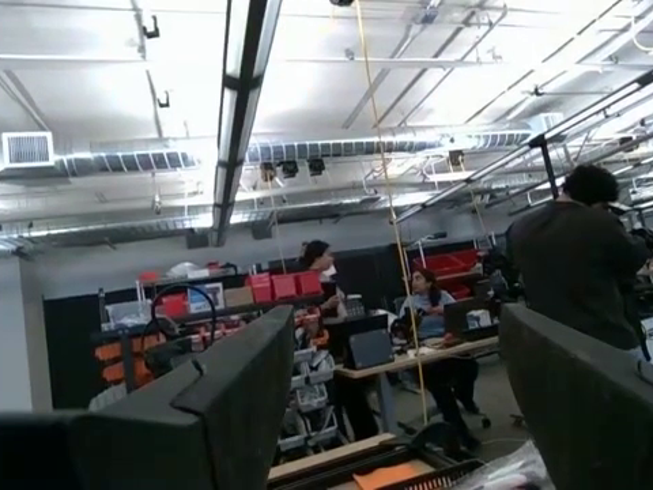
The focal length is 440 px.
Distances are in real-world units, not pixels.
the spot at column 210, row 71 → the spot at column 407, row 87 length: 5.8 ft
the spot at column 642, row 300 depth value: 7.0 ft
distance the spot at column 136, row 128 to the spot at column 535, row 178: 15.1 ft
Distance (the spot at column 484, row 41, the spot at column 211, row 233): 11.4 ft
the spot at column 136, row 128 camera depth: 12.5 ft
camera range to the spot at column 484, row 41: 11.4 ft
less depth (the spot at column 407, row 87 vs the spot at column 211, row 233): the spot at column 407, row 87
closer: the spot at column 535, row 178 or the spot at column 210, row 71: the spot at column 210, row 71
